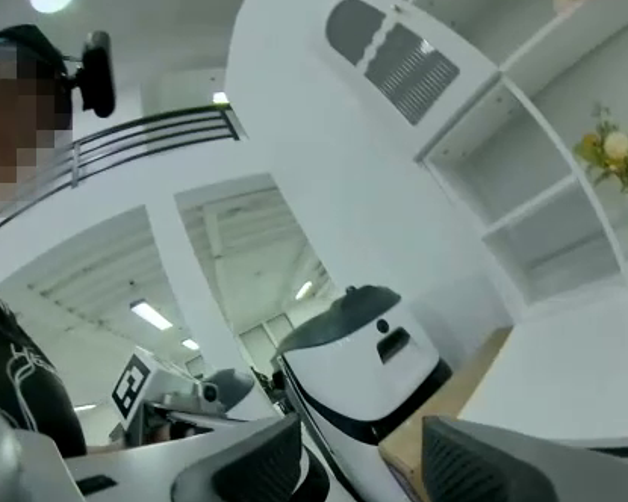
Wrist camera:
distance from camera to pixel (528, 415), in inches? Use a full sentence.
The estimated depth of pixel (528, 415) from the camera is 6.7 inches.
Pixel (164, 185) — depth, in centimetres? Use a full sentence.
From where the picture was taken, pixel (164, 185) is about 170.9 centimetres away.
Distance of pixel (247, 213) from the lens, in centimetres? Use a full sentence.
Pixel (247, 213) sits 267.1 centimetres from the camera.
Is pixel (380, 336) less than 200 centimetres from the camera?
yes
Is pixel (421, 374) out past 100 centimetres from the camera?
no
